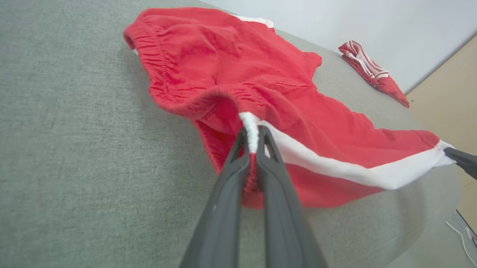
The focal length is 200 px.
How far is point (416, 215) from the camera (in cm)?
27.8
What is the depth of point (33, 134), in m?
0.12
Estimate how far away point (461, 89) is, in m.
1.00
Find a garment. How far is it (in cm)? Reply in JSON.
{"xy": [374, 75], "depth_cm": 50.6}
